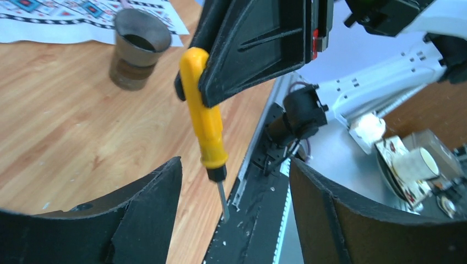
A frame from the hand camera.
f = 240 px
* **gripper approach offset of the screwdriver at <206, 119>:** 11 mm.
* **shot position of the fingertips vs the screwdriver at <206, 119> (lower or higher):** Lower.
